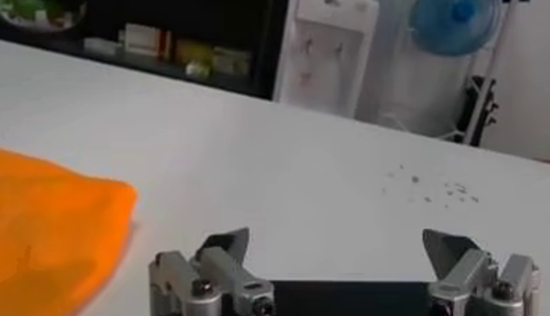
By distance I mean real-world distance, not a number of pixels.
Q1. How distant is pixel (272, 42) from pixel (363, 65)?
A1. About 50cm.

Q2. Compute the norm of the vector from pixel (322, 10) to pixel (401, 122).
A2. About 74cm.

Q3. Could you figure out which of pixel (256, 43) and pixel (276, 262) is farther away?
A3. Pixel (256, 43).

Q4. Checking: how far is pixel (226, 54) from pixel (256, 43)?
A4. About 14cm.

